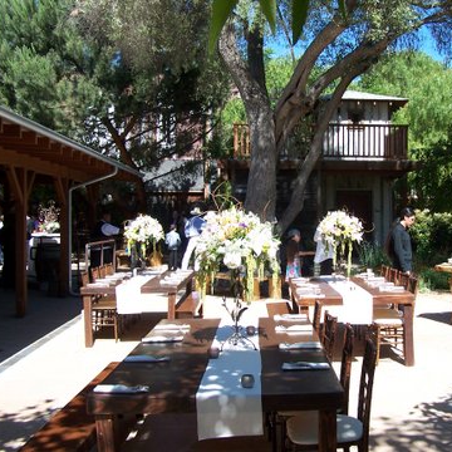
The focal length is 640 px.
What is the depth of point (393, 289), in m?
7.621
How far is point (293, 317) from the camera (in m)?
5.717
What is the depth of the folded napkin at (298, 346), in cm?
446.1
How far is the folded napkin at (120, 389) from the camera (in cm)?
343.4
